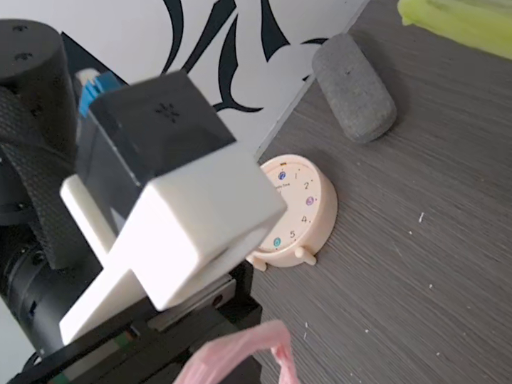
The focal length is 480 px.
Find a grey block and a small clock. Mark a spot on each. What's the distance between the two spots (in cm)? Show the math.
Grey block: at (352, 86), depth ≈ 56.2 cm
Small clock: at (295, 241), depth ≈ 53.0 cm
Difference across the image ≈ 18.2 cm
Depth difference = 56.2 - 53.0 = 3.2 cm
Distance = sqrt(difference across the image^2 + depth difference^2) = sqrt(18.2^2 + 3.2^2) = 18.5 cm
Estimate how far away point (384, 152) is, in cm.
53.9
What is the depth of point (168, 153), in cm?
10.8
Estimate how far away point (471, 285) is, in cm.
42.6
